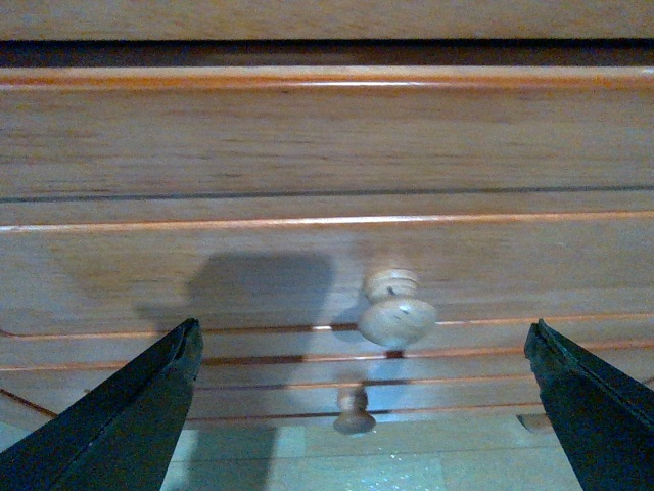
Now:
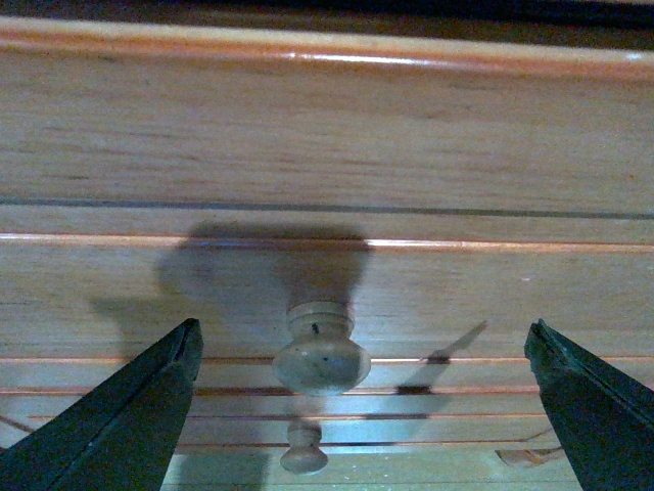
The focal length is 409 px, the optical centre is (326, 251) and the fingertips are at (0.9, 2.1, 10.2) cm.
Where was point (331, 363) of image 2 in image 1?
[411, 316]
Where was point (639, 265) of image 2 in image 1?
[651, 228]
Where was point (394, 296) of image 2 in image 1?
[454, 262]
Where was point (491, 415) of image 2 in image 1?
[524, 376]
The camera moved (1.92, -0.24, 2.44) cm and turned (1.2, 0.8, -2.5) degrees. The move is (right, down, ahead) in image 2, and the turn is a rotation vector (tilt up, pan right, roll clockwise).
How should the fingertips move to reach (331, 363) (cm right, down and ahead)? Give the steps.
In image 1: (411, 316)
Lens distortion: small
Without the rotation = (411, 316) rotated by (-1.2, -0.8, 2.5) degrees = (402, 328)
Shift in x = 402 − 331 = 71 px
Pixels from centre = 402 − 326 = 76 px
Depth = (focal length × move right − pixels from centre × move ahead) ÷ shift = (409 × 1.92 − 76 × 2.44) ÷ 71 = (785.28 − 185.44) ÷ 71 = 599.84 ÷ 71 = 8.4 cm
Right of the camera = (x − centre x) × depth ÷ focal length = (331 − 326) × 8.4 ÷ 409 = 0.1 cm
Down from the camera = (y − centre y) × depth ÷ focal length = (363 − 251) × 8.4 ÷ 409 = 2.3 cm
Offset = (right, down, depth) − fingertips = (0.1, 2.3, 8.4) − (0.9, 2.1, 10.2) = (-0.8, 0.2, -1.8) cm
If I closed now, would that point be between the fingertips? yes
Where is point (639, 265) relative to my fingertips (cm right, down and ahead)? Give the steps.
In image 1: (651, 228)
Lens distortion: small, but the point shifts too little to triangulate reliably
Depth by eye ≈ 9.5 cm
Right of the camera = (x − centre x) × depth ÷ focal length = (639 − 326) × 9.5 ÷ 409 = 7.3 cm
Down from the camera = (y − centre y) × depth ÷ focal length = (265 − 251) × 9.5 ÷ 409 = 0.3 cm
Offset = (right, down, depth) − fingertips = (7.3, 0.3, 9.5) − (0.9, 2.1, 10.2) = (6.4, -1.8, -0.7) cm
If I closed now, would that point be between the fingertips? no
